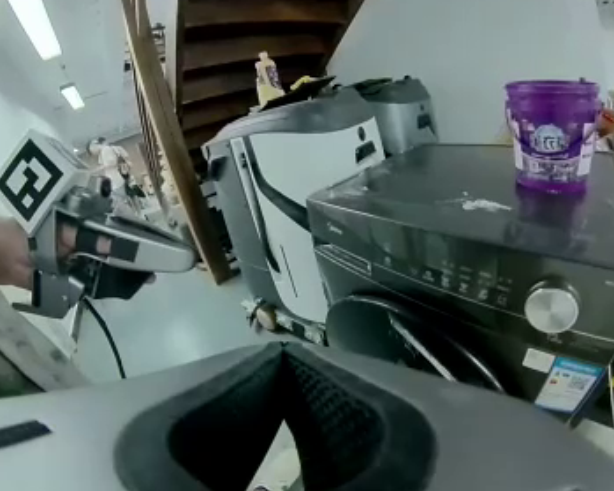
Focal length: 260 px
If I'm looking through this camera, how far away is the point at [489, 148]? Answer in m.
Roughly 0.686 meters.
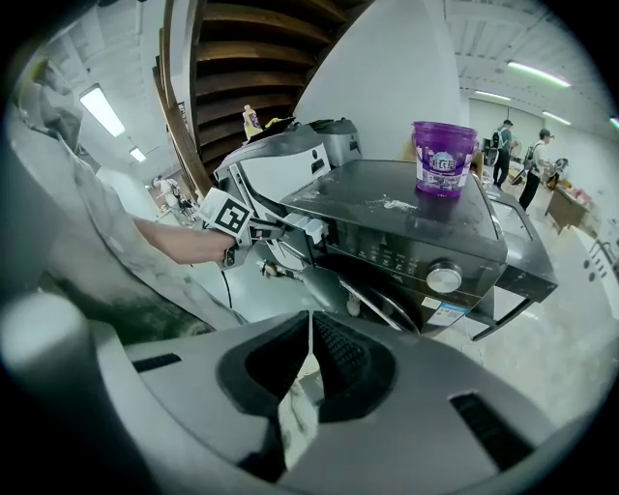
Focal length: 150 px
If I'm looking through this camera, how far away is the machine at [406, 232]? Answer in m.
Roughly 0.250 meters.
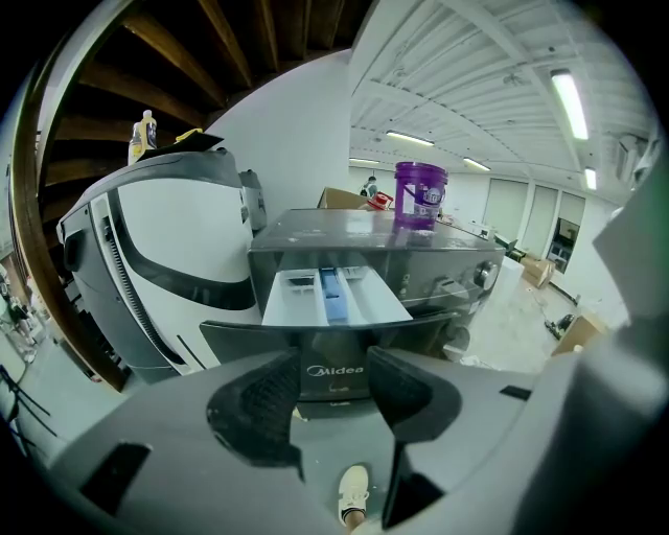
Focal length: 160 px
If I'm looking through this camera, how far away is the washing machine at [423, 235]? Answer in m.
Roughly 0.317 meters.
